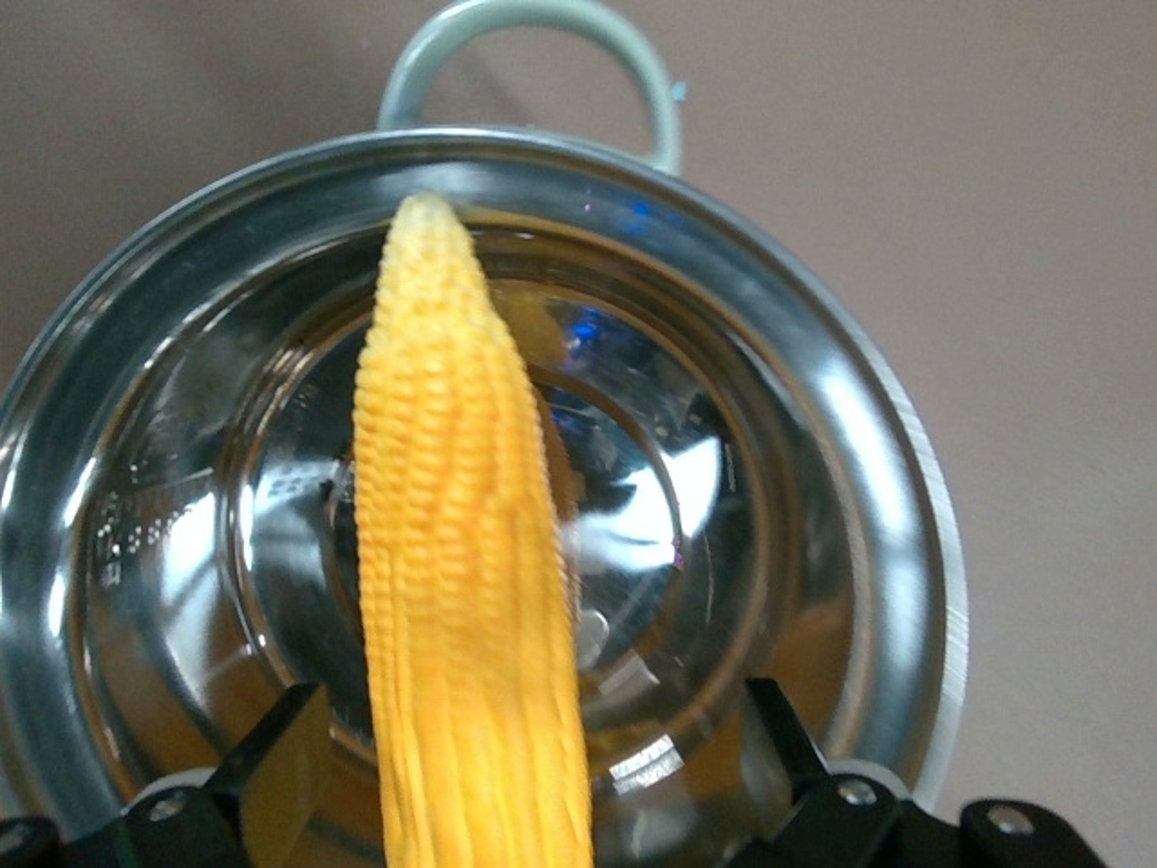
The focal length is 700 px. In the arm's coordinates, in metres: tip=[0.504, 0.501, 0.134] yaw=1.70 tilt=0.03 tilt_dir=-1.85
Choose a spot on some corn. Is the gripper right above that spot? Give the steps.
Corn: at (463, 586)
Where the gripper would land: (536, 691)
Gap right in the picture ≈ -0.014 m
Gap up in the picture ≈ 0.029 m
Picture right, in the arm's axes = (cos(yaw), sin(yaw)) = (cos(1.70), sin(1.70)) = (-0.129, 0.992)
Picture up, in the arm's axes = (-sin(yaw), cos(yaw)) = (-0.992, -0.129)
Move = gap right × picture right + gap up × picture up = -0.014 × (-0.129, 0.992) + 0.029 × (-0.992, -0.129) = (-0.027, -0.018) m
Goal = tip + move = (0.504, 0.501) + (-0.027, -0.018) = (0.477, 0.483) m
Length of the move = √((-0.027)² + (-0.018)²) = 0.032 m
Lined up (within 0.02 m)? 0.032 ≥ 0.02, so no
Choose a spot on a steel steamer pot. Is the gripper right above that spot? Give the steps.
Steel steamer pot: at (761, 528)
Where the gripper would land: (536, 691)
Gap right in the picture ≈ 0.071 m
Gap up in the picture ≈ 0.020 m
Picture right, in the arm's axes = (cos(yaw), sin(yaw)) = (cos(1.70), sin(1.70)) = (-0.129, 0.992)
Picture up, in the arm's axes = (-sin(yaw), cos(yaw)) = (-0.992, -0.129)
Move = gap right × picture right + gap up × picture up = 0.071 × (-0.129, 0.992) + 0.020 × (-0.992, -0.129) = (-0.029, 0.068) m
Goal = tip + move = (0.504, 0.501) + (-0.029, 0.068) = (0.475, 0.569) m
Length of the move = √((-0.029)² + 0.068²) = 0.074 m
Lined up (within 0.02 m)? 0.074 ≥ 0.02, so no
